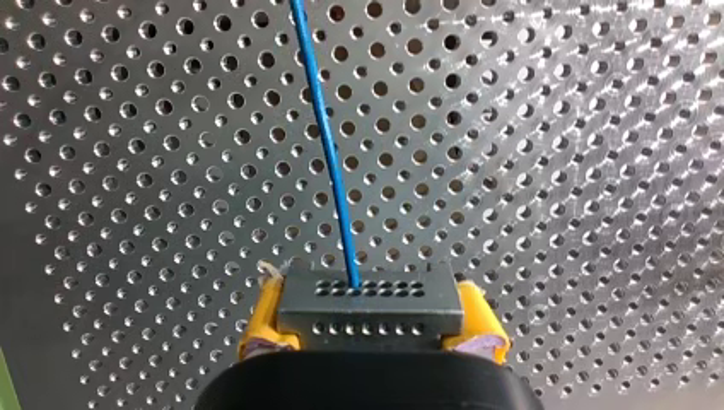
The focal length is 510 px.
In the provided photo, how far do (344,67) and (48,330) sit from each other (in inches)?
9.61

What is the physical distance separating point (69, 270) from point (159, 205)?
7.2 centimetres

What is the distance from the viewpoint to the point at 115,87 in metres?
0.275

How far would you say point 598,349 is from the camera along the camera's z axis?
1.066 ft

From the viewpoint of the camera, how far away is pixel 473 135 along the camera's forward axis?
287mm

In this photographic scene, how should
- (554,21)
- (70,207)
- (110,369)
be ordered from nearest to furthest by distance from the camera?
(554,21) → (70,207) → (110,369)

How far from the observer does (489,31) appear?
0.883 ft

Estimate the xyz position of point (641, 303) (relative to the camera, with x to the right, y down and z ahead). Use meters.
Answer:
(0.169, 0.051, 0.316)

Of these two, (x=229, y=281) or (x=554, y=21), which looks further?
(x=229, y=281)

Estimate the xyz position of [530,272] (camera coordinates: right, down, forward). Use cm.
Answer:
(10.0, 3.2, 31.0)

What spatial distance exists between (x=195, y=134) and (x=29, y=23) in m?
0.098

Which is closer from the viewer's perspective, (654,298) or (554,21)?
(554,21)

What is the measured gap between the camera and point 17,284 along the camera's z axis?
12.29 inches

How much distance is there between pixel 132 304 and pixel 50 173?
89 mm

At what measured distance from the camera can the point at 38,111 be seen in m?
0.279

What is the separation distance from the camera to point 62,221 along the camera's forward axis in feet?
0.982

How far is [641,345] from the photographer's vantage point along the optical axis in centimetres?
32.8
